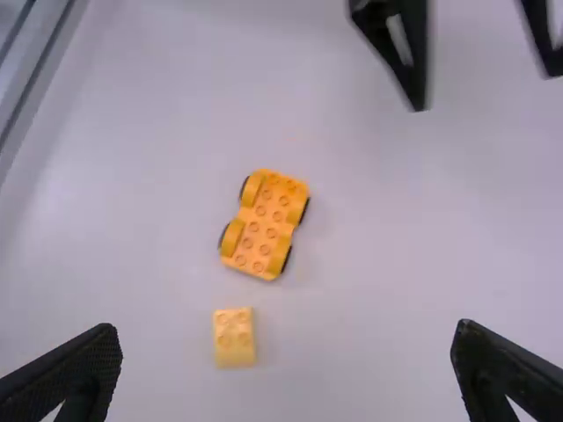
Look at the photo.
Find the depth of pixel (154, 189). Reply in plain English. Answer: In camera coordinates, pixel (154, 189) has a depth of 0.328 meters.
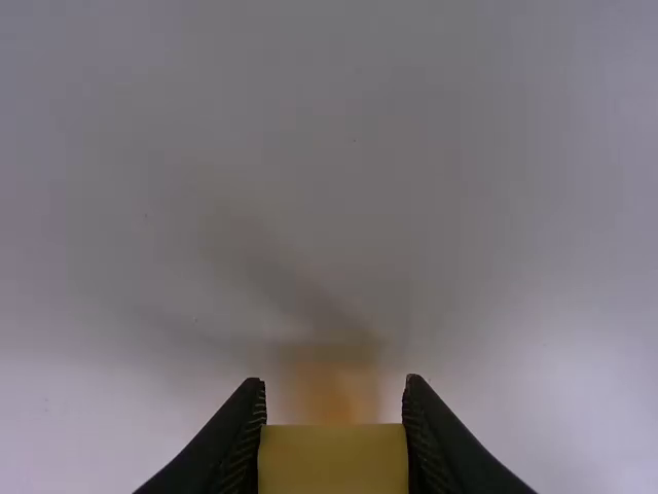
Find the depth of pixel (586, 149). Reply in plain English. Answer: In camera coordinates, pixel (586, 149) has a depth of 0.075 meters.
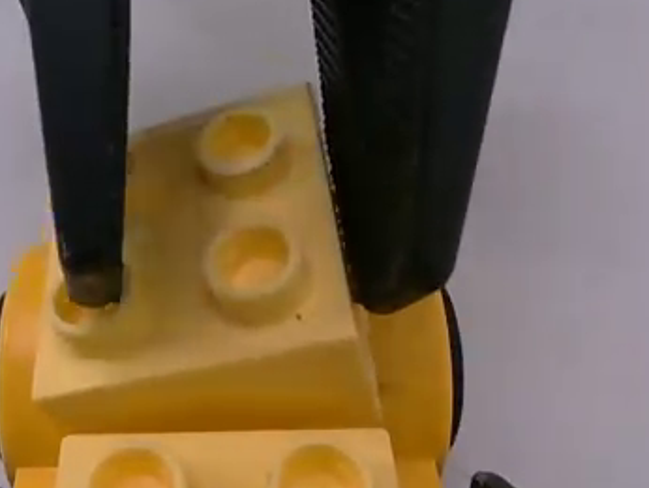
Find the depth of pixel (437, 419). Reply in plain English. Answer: In camera coordinates, pixel (437, 419) has a depth of 0.090 meters.
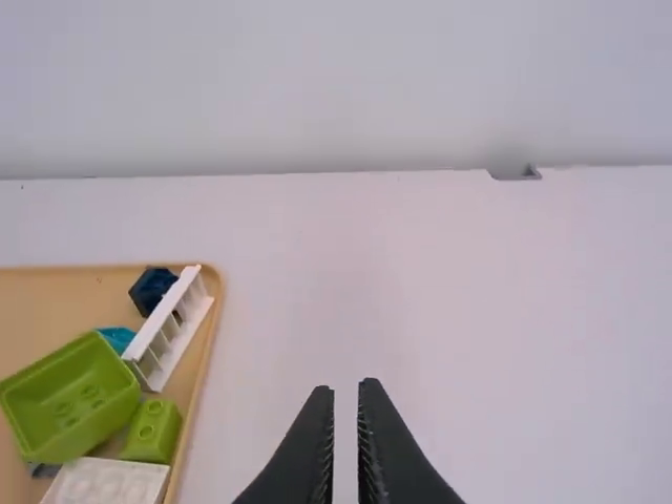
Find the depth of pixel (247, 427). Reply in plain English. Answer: In camera coordinates, pixel (247, 427) has a depth of 0.281 meters.
